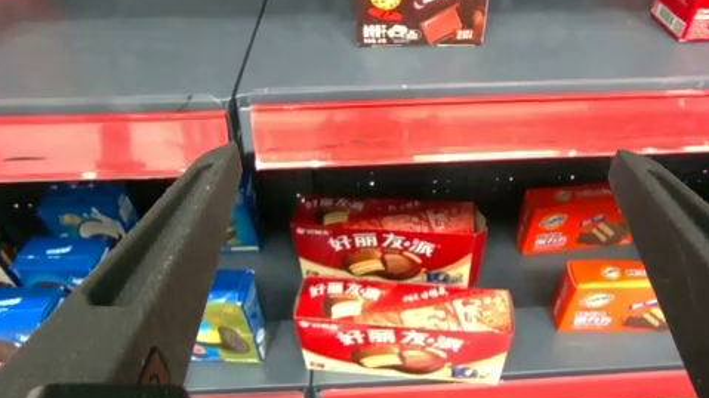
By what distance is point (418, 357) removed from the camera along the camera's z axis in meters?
0.57

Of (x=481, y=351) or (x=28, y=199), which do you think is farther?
(x=28, y=199)

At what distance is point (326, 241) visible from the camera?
657 millimetres

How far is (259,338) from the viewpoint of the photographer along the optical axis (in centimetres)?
61.6

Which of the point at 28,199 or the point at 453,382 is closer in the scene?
the point at 453,382

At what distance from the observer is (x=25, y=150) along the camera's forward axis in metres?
0.32

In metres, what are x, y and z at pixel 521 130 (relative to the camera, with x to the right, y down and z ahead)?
(0.108, -0.044, 0.305)

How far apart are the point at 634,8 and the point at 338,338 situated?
447mm

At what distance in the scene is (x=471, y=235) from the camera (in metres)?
0.62

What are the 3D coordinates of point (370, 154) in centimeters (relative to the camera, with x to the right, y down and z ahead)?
(1.1, -2.9, 31.5)

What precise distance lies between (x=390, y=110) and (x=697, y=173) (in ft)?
2.23

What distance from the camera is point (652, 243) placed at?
0.333ft

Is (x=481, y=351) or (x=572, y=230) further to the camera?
(x=572, y=230)

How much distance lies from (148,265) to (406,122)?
0.768ft

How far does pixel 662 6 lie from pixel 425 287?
363mm

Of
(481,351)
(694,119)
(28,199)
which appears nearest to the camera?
(694,119)

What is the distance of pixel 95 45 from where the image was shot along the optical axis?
372 millimetres

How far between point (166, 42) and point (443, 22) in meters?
0.21

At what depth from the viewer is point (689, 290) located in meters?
0.09

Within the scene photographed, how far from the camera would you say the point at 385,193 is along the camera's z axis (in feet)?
2.57

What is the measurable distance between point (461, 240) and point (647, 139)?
339mm

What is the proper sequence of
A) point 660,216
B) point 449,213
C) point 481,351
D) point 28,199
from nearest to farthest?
point 660,216 → point 481,351 → point 449,213 → point 28,199

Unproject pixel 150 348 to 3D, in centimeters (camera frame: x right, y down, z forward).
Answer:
(-3.2, 2.3, 8.0)
